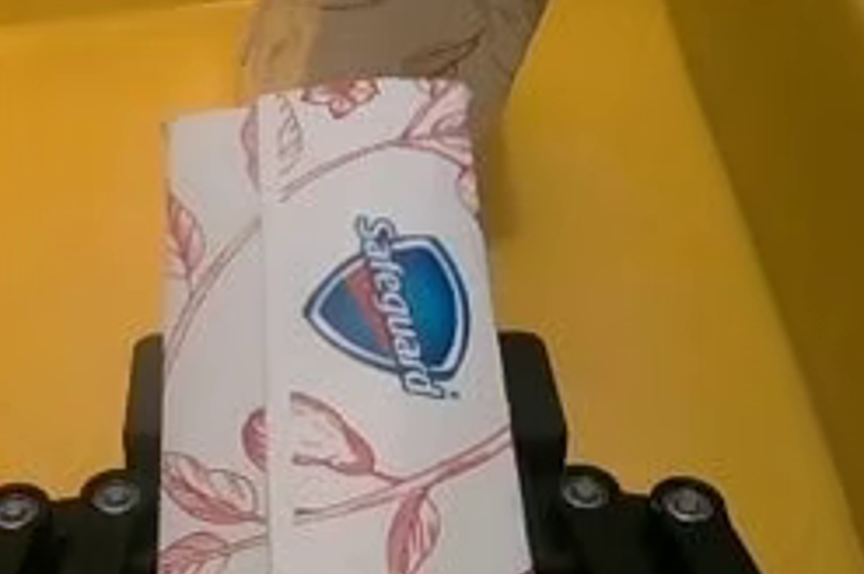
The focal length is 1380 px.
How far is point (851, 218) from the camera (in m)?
0.218
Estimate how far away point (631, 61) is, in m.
0.293
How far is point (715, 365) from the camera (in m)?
0.250
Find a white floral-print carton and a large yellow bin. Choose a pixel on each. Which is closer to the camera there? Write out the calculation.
White floral-print carton: pixel (337, 533), depth ≈ 13.5 cm
Large yellow bin: pixel (781, 260), depth ≈ 24.8 cm
Depths: 13.5 < 24.8
Closer: white floral-print carton
